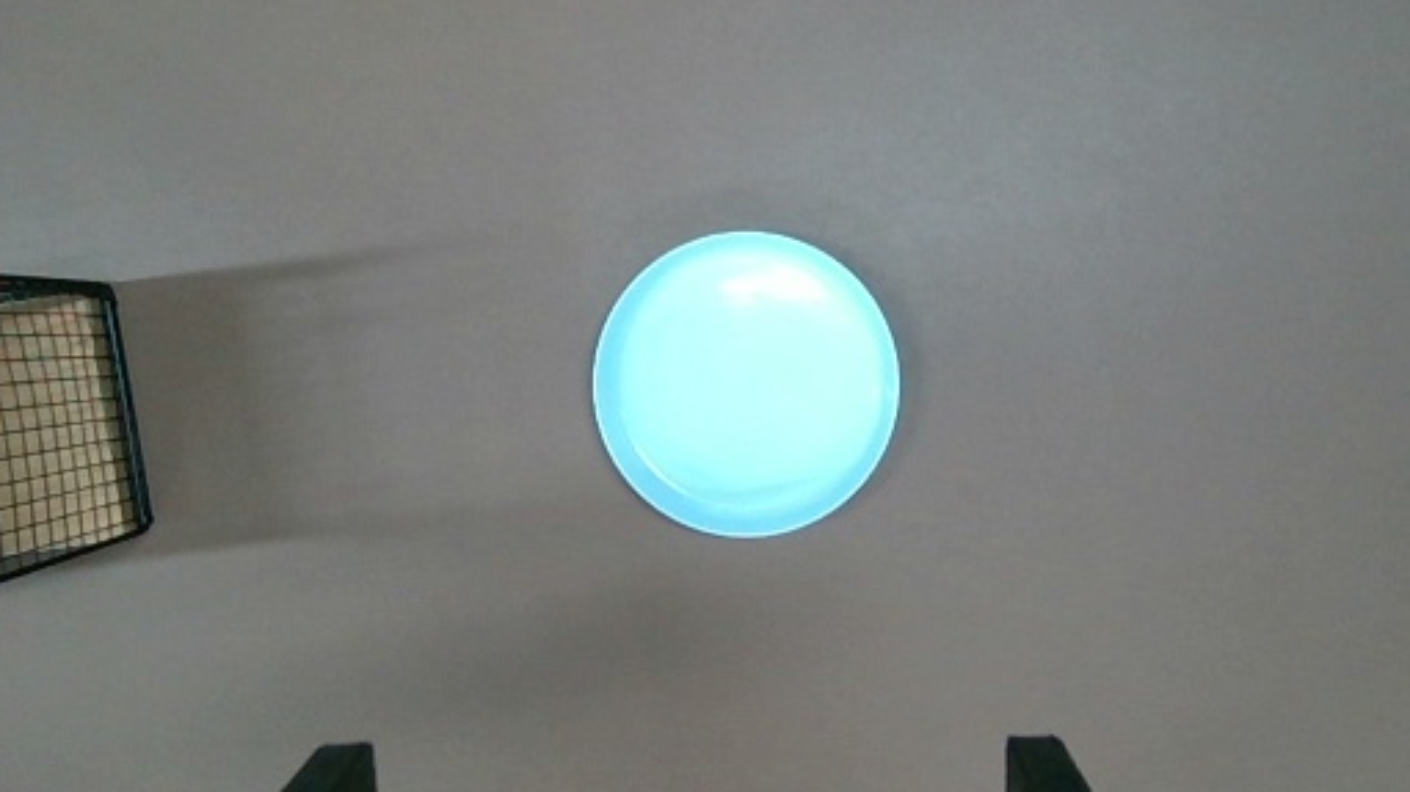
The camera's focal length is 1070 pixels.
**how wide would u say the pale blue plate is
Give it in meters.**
approx. 0.189m

